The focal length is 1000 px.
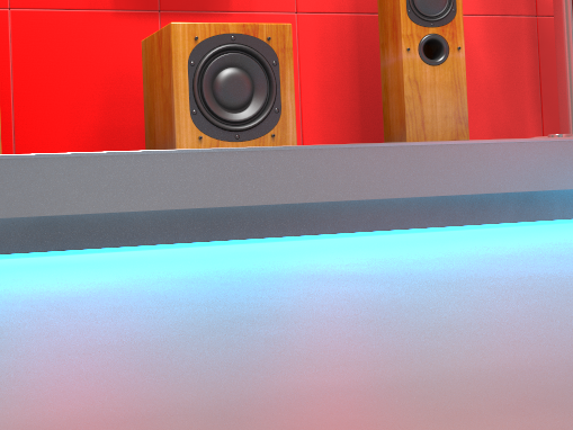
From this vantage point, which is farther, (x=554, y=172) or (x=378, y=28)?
(x=378, y=28)

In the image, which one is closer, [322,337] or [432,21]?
[322,337]

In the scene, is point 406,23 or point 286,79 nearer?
point 286,79

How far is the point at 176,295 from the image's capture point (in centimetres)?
149

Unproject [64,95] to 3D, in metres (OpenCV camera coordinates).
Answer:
(-0.72, -0.39, 3.20)

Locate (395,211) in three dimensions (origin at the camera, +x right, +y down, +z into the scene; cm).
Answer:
(32, -1, 299)

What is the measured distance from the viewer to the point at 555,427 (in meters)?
0.66

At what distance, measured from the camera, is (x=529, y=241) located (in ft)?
7.63

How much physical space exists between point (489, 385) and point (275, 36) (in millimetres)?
2128

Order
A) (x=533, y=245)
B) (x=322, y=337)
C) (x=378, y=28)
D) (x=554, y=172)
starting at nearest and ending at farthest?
(x=322, y=337), (x=533, y=245), (x=554, y=172), (x=378, y=28)

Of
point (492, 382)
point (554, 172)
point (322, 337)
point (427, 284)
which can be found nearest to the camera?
point (492, 382)

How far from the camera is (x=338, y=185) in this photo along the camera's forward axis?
8.87 ft

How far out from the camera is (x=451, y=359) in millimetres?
909

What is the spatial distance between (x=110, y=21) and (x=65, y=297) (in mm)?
1921

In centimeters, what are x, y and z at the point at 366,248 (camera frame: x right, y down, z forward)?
(18, 7, 231)

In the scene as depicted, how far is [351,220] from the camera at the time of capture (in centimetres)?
294

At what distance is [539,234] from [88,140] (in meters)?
1.48

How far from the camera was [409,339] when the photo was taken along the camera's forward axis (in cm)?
103

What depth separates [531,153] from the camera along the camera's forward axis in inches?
115

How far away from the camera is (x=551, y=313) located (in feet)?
3.85

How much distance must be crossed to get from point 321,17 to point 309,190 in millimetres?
1078

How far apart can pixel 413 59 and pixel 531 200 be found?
58cm

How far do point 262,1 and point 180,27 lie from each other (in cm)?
80
